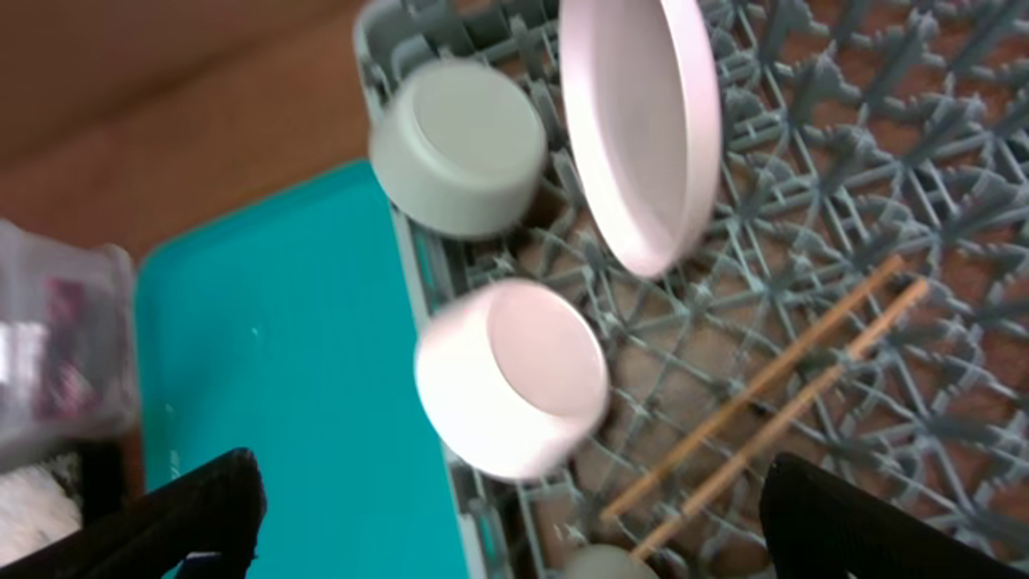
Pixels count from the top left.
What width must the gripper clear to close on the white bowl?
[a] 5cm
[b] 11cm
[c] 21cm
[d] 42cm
b
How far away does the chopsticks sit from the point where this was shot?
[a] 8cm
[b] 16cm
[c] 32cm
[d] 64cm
c
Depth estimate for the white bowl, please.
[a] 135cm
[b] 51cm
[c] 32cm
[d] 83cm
c
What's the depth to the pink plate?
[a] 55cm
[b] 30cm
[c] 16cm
b
